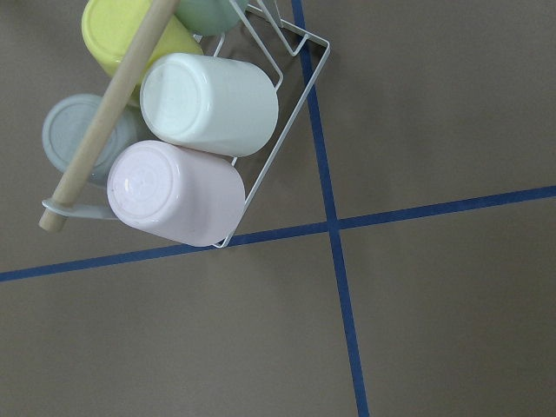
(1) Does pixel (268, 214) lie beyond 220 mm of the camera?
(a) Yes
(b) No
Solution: (a) Yes
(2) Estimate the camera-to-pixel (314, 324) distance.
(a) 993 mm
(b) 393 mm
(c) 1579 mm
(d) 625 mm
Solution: (b) 393 mm
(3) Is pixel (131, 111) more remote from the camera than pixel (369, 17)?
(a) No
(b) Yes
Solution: (a) No
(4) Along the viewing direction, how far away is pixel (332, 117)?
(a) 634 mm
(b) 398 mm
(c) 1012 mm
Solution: (b) 398 mm
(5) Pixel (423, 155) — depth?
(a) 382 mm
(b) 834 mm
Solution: (a) 382 mm
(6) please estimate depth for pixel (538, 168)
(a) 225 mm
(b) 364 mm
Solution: (b) 364 mm
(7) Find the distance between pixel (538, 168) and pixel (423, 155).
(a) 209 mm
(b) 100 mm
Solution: (b) 100 mm
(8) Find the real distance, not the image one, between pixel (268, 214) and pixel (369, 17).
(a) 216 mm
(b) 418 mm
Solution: (a) 216 mm
